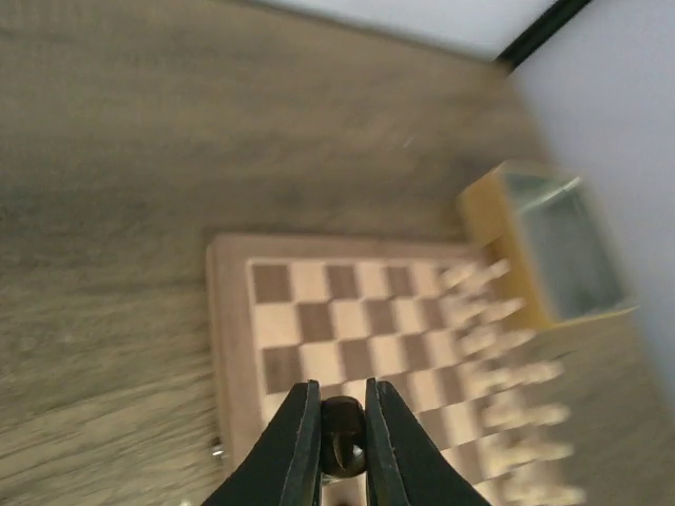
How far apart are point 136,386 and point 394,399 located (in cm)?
23.1

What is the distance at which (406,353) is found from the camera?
337mm

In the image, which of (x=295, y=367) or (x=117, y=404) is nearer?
(x=117, y=404)

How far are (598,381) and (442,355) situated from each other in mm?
271

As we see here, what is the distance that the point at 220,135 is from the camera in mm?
360

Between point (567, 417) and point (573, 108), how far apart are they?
1.628 ft

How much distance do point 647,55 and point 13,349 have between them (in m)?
0.793

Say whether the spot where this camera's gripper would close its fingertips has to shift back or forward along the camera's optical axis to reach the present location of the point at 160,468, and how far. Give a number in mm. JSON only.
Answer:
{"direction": "forward", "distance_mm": 152}

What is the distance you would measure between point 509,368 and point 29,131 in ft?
1.409

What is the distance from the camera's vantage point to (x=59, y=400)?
9.26 inches

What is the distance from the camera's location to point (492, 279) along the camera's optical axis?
0.426m

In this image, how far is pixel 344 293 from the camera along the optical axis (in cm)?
33.0

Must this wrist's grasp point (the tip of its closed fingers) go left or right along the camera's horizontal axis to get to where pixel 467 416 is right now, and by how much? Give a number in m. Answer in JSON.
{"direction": "right", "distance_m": 0.105}

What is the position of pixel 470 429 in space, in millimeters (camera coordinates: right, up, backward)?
(107, -143, -340)

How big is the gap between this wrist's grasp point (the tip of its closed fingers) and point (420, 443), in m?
0.034

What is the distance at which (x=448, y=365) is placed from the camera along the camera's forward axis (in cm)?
35.4

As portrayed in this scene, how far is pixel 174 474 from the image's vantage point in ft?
0.818

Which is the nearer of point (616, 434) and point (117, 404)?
point (117, 404)

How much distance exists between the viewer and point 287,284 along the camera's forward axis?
308 mm

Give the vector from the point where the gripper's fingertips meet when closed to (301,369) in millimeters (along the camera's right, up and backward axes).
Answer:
(-29, -44, -193)

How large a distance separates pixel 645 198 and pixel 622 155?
0.074 m

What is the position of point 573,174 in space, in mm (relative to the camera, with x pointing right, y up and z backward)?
(384, 136, -679)

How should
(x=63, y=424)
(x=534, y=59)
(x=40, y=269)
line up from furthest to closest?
1. (x=534, y=59)
2. (x=40, y=269)
3. (x=63, y=424)

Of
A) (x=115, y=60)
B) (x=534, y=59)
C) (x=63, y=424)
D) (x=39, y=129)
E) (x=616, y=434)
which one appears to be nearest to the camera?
(x=63, y=424)

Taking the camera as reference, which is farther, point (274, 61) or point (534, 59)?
point (534, 59)

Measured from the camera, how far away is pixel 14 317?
239mm

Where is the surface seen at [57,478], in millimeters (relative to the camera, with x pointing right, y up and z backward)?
(-155, -121, -222)
